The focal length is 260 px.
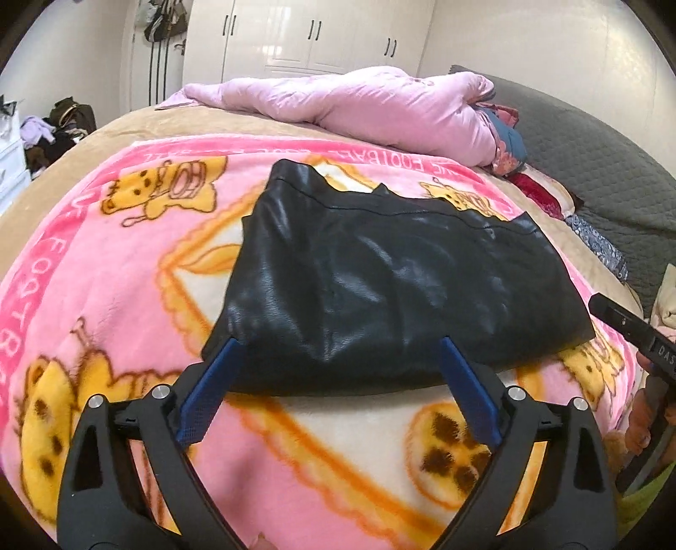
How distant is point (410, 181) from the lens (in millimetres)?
533

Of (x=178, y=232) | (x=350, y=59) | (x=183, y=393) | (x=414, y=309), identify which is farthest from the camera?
(x=350, y=59)

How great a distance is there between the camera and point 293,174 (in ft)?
0.907

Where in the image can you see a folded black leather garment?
(397, 292)

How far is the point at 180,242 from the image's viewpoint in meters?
0.261

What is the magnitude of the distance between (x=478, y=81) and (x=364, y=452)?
1.319 m

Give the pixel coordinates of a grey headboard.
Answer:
(600, 169)

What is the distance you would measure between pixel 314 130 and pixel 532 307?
831mm

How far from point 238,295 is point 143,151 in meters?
0.551

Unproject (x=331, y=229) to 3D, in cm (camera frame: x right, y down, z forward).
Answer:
(-0.7, -3.9, 25.1)

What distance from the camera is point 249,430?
0.141 meters

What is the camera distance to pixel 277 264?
0.195m

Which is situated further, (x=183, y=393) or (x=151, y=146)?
(x=151, y=146)

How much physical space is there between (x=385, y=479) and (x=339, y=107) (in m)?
0.916

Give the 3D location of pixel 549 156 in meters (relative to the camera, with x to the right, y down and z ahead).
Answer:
(1.169, -0.624, 0.981)

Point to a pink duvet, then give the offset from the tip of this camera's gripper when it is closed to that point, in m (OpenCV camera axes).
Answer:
(372, 110), offset (0.109, -0.539, 0.583)

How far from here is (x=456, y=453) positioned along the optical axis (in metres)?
0.143

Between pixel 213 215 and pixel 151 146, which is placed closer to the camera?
pixel 213 215

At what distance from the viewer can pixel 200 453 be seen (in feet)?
0.384

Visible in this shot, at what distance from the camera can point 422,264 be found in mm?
248

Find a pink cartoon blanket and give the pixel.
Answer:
(106,296)
